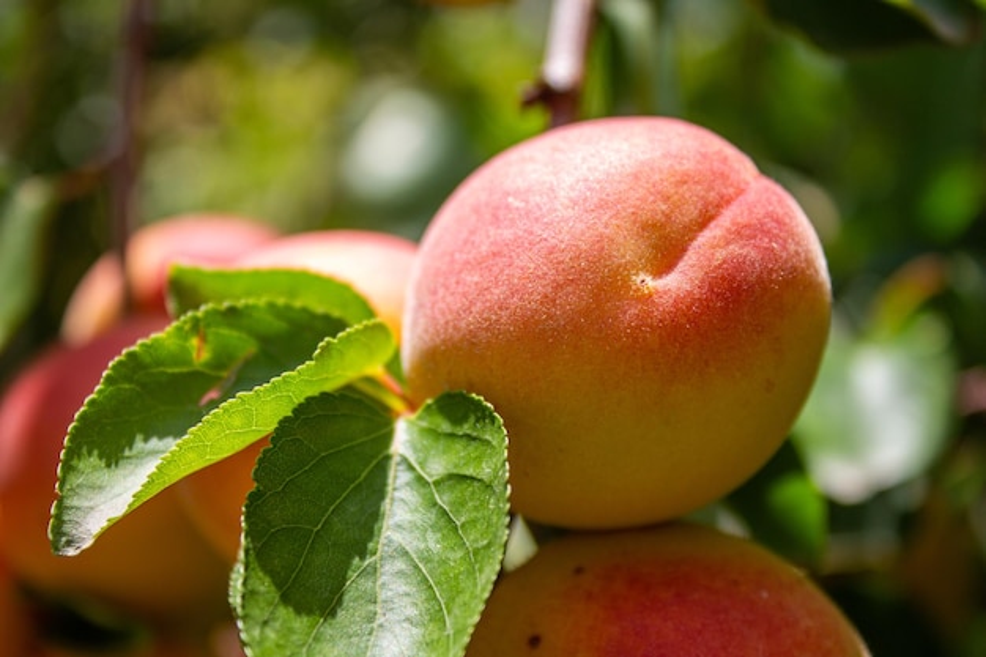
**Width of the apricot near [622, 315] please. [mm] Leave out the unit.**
50

